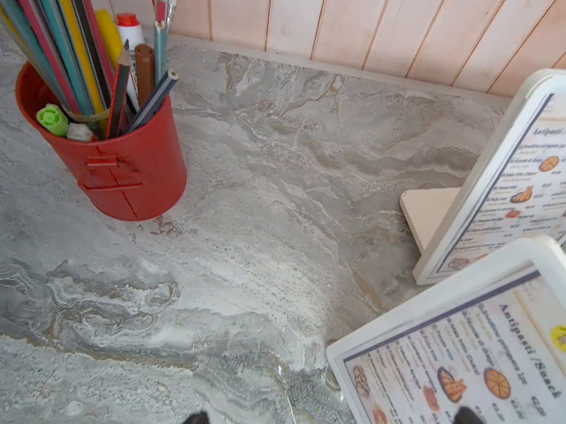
From the lens, the point at x=286, y=326 is about 32.4 cm away.
The image puts the red pencil cup at x=121, y=167 at a depth of 27.6 cm.
From the camera's viewpoint, the closer of the point at x=446, y=35 and the point at x=8, y=268 is the point at x=8, y=268.
Depth-wise, of the point at x=257, y=235 and the point at x=296, y=70, the nearer is the point at x=257, y=235.
As the crow flies, the red pencil cup at x=121, y=167 to the point at x=296, y=70 is 26.7 cm.
